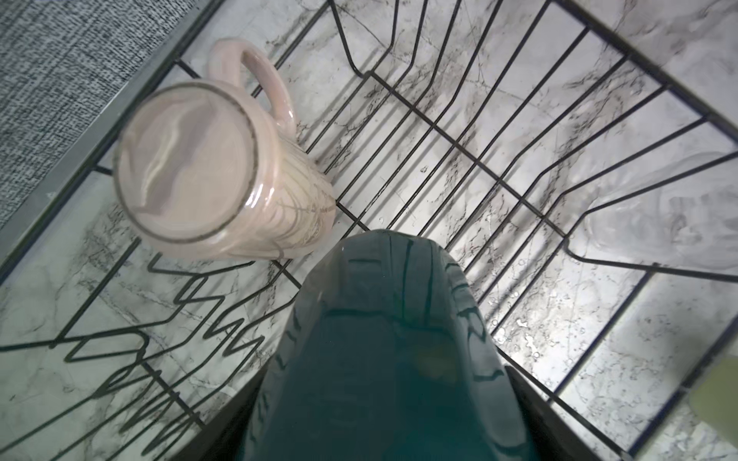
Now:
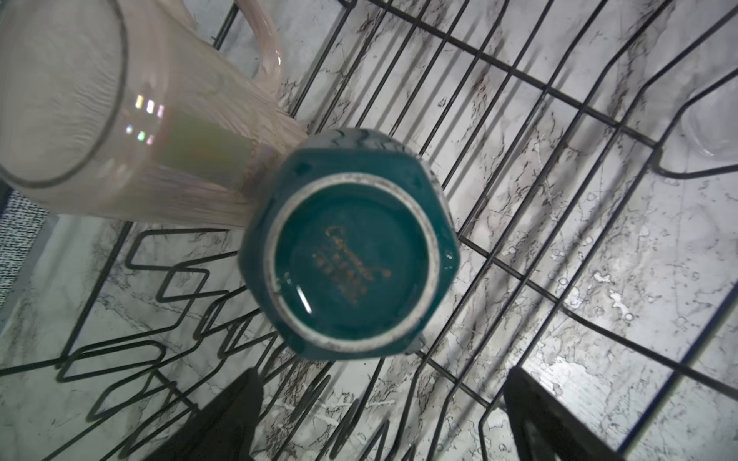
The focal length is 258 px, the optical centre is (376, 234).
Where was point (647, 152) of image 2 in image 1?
[560, 238]
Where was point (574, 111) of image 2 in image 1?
[516, 200]
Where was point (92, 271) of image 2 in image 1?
[81, 255]
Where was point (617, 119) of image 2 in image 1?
[544, 210]
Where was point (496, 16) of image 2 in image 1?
[473, 114]
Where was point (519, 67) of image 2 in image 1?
[484, 156]
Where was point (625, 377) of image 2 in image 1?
hidden
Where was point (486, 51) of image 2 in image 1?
[461, 141]
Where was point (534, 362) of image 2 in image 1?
hidden
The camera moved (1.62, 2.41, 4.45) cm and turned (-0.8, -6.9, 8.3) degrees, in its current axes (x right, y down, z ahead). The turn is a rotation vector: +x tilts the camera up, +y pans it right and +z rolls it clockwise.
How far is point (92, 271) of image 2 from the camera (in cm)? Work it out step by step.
Same point in image 1: (81, 255)
Lens distortion: small
Without the rotation = (81, 255) rotated by (0.8, 6.9, -8.3) degrees = (150, 285)
Shift in x = 150 - 92 = 58 px
Pixels from centre = 150 - 376 = -226 px
Depth = (focal length * move right - pixels from centre * move ahead) / shift = (258 * 1.62 - (-226) * 4.45) / 58 = (417.96 - (-1005.7)) / 58 = 1423.66 / 58 = 24.5 cm
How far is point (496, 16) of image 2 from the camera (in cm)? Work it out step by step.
Same point in image 1: (473, 114)
Lens distortion: small, but non-square pixels can throw off triangulation
Depth ≈ 18.8 cm
